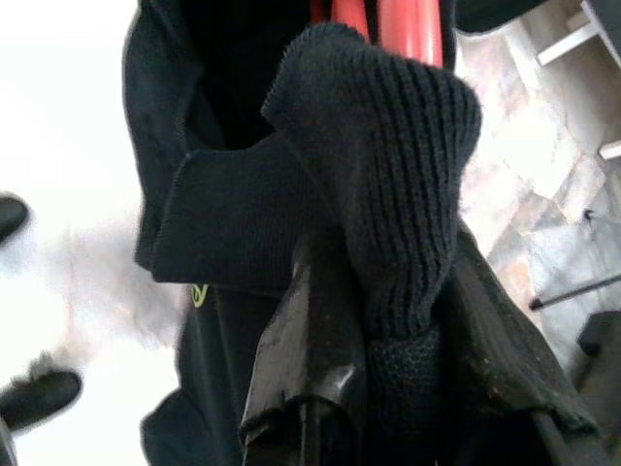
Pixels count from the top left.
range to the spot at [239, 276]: 12.5 centimeters.
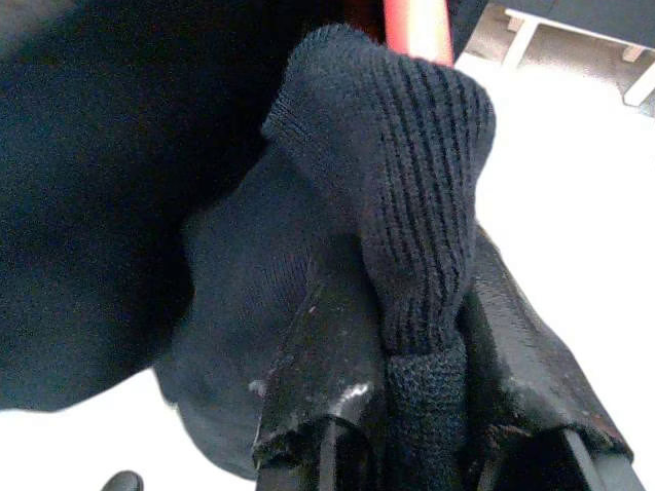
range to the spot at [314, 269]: 7.2 centimeters.
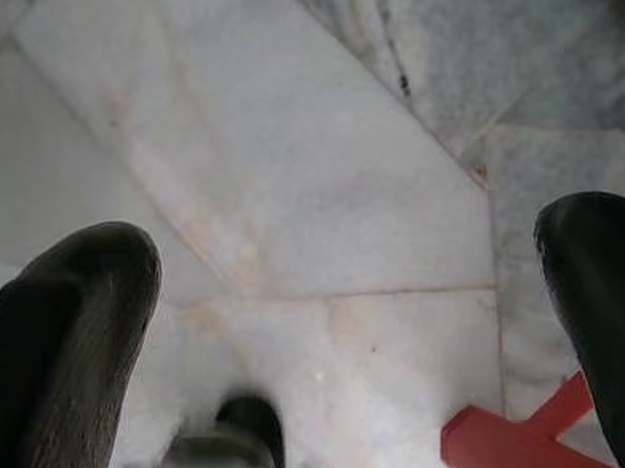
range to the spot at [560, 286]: 9.8 centimeters.
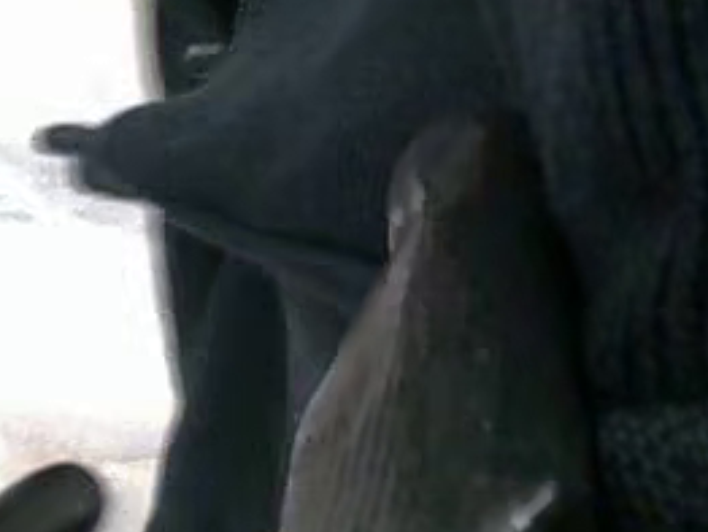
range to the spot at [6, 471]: 87.4 centimeters.
